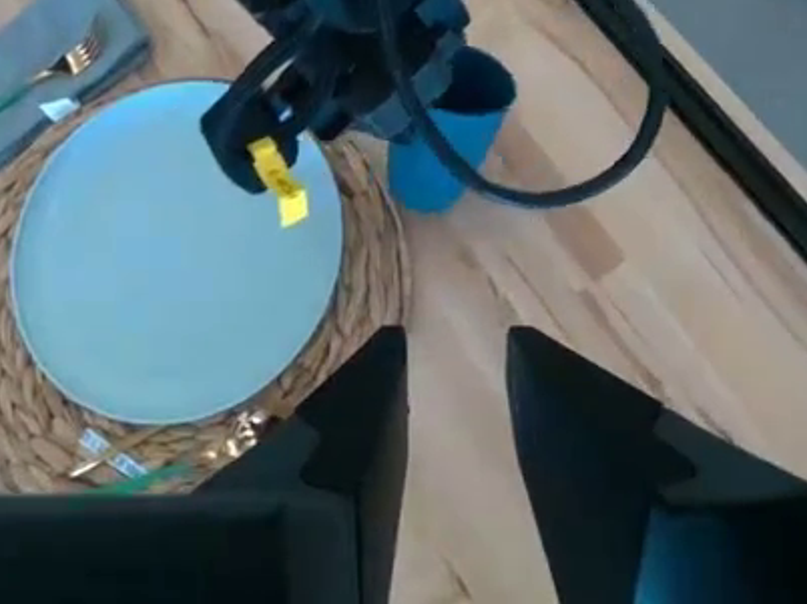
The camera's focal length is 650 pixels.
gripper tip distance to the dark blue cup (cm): 33.4
